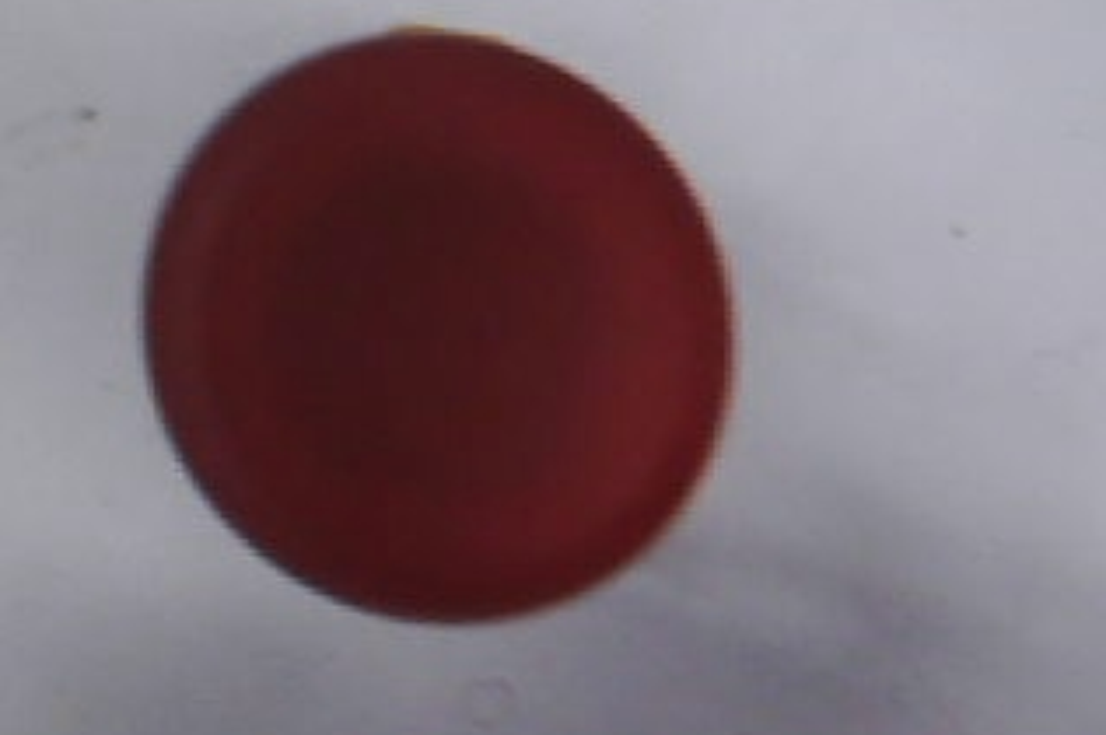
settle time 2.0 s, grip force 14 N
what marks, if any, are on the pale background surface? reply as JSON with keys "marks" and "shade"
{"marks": "a few small specks", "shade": "dark"}

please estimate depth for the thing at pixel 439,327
109 mm.

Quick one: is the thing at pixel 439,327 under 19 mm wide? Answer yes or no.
No.

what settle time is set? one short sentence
The settle time is 2.0 s.

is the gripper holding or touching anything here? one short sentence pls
No gripper fingers are visible, so I can't see it holding or touching anything.

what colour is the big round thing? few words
dark red

